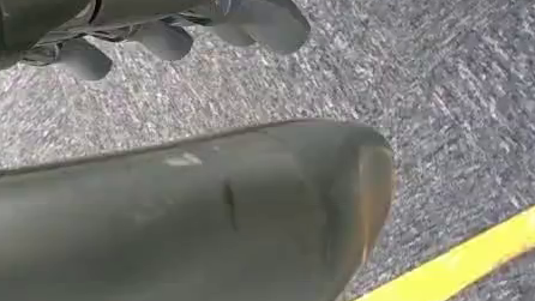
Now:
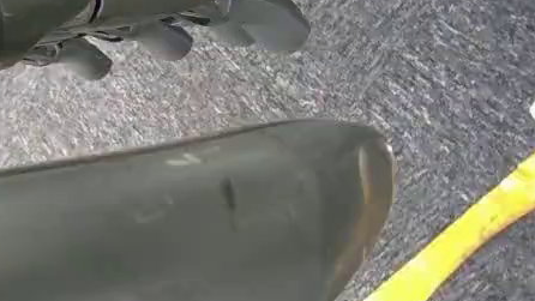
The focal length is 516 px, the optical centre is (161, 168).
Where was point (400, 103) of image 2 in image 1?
[466, 90]
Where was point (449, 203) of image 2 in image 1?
[496, 205]
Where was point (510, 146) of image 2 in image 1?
out of view
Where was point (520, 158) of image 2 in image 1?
out of view
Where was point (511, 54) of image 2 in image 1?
out of view
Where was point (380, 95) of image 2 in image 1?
[446, 77]
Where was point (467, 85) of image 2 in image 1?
out of view
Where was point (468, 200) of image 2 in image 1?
[517, 206]
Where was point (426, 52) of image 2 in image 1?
[509, 38]
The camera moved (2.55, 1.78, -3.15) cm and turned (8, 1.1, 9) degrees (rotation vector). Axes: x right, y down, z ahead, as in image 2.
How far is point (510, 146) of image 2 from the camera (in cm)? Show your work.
Same point in image 1: out of view, so can't triangulate
Estimated depth ≈ 48.8 cm
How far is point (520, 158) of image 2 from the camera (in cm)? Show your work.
Same point in image 1: out of view, so can't triangulate
Estimated depth ≈ 48.2 cm
